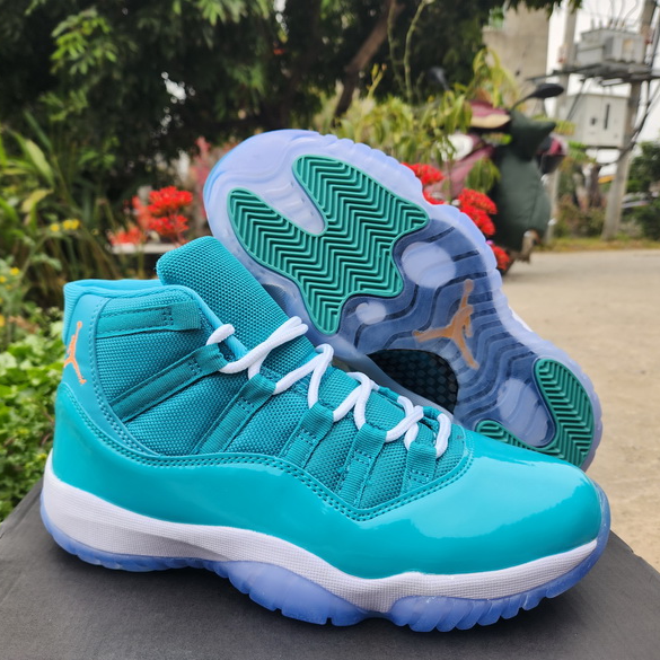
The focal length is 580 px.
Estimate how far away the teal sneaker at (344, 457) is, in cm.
29.5
